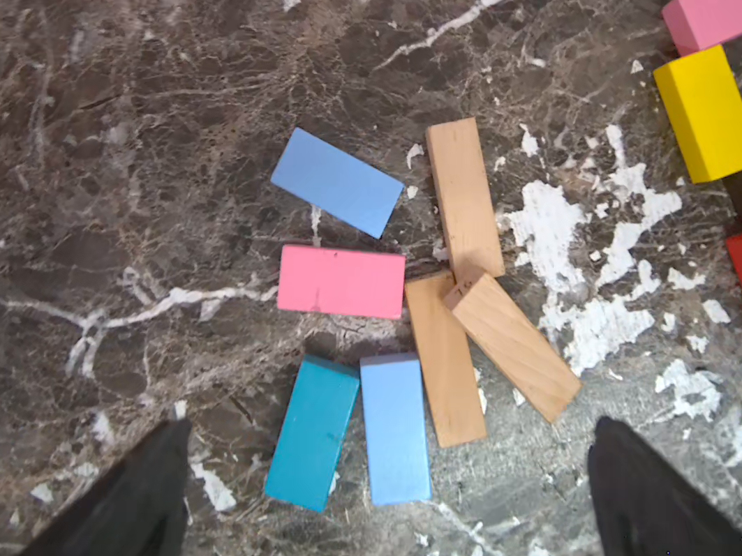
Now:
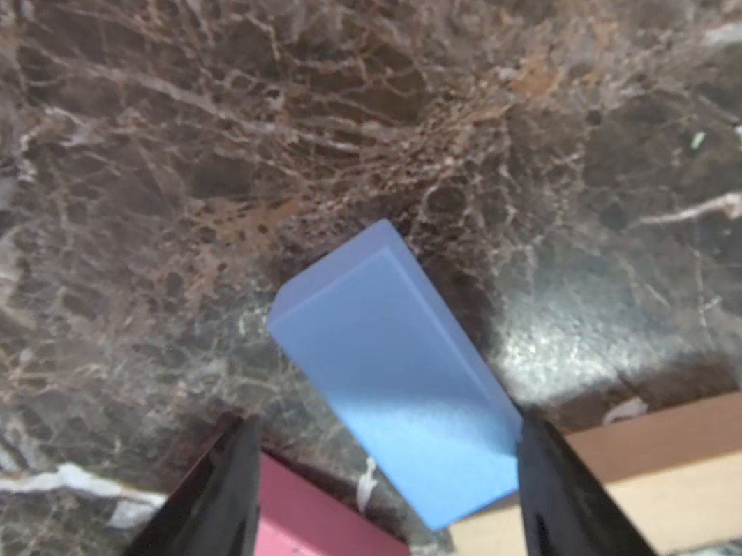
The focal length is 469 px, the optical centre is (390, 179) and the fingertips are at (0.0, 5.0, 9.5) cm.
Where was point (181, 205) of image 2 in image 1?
[199, 133]
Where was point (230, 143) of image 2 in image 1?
[212, 102]
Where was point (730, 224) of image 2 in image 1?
[407, 57]
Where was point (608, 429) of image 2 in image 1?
[410, 162]
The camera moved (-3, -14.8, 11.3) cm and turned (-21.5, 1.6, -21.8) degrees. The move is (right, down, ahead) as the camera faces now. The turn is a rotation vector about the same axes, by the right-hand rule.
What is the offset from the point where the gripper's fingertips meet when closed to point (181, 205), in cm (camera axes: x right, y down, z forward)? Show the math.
Match in image 1: (199, 133)
Lens distortion: small
With the camera's turn undone = (199, 133) rotated by (21.5, -1.6, 21.8) degrees = (226, -145)
Disparity in y = -145 - 205 = -350 px
Pixels from centre = -145 - 179 = -324 px
Depth = (focal length × move down - pixels from centre × move ahead) / disparity = (469 × (-14.8) - (-324) × 11.3) / (-350) = (-6941.2 - (-3661.2)) / (-350) = -3280 / (-350) = 9.4 cm
Right of the camera = (x - centre x) × depth / focal length = (181 - 390) × 9.4 / 469 = -4.2 cm
Down from the camera = (y - centre y) × depth / focal length = (205 - 179) × 9.4 / 469 = 0.5 cm
From the fingertips = (right, down, depth) - fingertips = (-4.2, 0.5, 9.4) - (0.0, 5.0, 9.5) = (-4.2, -4.5, -0.1) cm
If I closed now, would that point be between the fingertips? no
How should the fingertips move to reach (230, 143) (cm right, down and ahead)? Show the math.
Match in image 1: (212, 102)
Lens distortion: small
With the camera's turn undone = (212, 102) rotated by (21.5, -1.6, 21.8) degrees = (250, -180)
Disparity in y = -180 - 143 = -323 px
Pixels from centre = -180 - 179 = -359 px
Depth = (focal length × move down - pixels from centre × move ahead) / disparity = (469 × (-14.8) - (-359) × 11.3) / (-323) = (-6941.2 - (-4056.7)) / (-323) = -2884.5 / (-323) = 8.9 cm
Right of the camera = (x - centre x) × depth / focal length = (230 - 390) × 8.9 / 469 = -3.0 cm
Down from the camera = (y - centre y) × depth / focal length = (143 - 179) × 8.9 / 469 = -0.7 cm
From the fingertips = (right, down, depth) - fingertips = (-3.0, -0.7, 8.9) - (0.0, 5.0, 9.5) = (-3.0, -5.7, -0.6) cm
If I closed now, would that point be between the fingertips? no
